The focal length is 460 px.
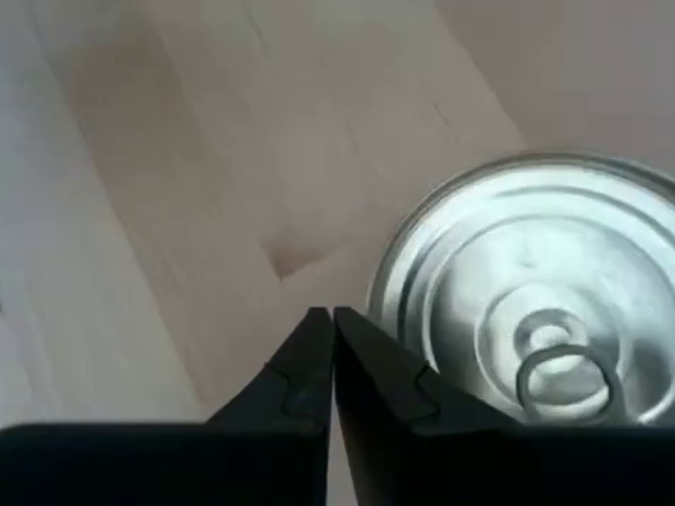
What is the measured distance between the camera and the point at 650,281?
4.62 inches

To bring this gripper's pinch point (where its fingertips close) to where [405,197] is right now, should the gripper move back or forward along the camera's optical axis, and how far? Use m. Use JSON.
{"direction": "forward", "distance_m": 0.052}

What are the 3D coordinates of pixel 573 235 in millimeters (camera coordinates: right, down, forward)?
(59, -4, 121)

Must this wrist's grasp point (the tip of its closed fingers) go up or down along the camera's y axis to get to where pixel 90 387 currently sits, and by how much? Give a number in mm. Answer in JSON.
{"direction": "down", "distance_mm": 35}

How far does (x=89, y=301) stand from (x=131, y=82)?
91 millimetres

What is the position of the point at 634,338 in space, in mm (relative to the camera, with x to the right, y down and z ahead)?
(73, 21, 119)

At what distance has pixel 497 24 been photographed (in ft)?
0.532

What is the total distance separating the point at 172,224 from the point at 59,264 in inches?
2.09

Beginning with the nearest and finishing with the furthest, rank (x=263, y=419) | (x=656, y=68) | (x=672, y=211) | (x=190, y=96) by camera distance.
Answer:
(x=263, y=419)
(x=672, y=211)
(x=656, y=68)
(x=190, y=96)

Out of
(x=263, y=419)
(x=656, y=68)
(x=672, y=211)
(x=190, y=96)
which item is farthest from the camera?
(x=190, y=96)

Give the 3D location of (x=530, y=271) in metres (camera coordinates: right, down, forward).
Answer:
(0.050, 0.005, 0.124)

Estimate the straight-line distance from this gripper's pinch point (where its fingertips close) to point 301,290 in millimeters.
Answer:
56

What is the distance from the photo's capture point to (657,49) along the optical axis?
0.155m

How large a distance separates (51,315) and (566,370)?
18.4cm

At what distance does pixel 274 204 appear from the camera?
0.550 ft

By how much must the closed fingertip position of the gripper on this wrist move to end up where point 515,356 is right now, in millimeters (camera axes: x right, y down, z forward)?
(46, 8, 13)

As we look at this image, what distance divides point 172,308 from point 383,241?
8.3 centimetres

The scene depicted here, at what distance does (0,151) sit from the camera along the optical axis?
0.184 meters

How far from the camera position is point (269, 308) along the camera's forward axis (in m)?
0.165

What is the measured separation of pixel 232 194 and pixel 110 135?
0.060m

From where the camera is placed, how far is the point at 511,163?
0.397 ft

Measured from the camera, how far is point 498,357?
0.122m

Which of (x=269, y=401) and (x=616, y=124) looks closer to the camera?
(x=269, y=401)

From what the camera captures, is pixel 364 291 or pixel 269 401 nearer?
pixel 269 401

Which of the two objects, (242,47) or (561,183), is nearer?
(561,183)

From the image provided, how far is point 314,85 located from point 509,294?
101 mm

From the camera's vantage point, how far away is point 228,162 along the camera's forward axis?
0.171m
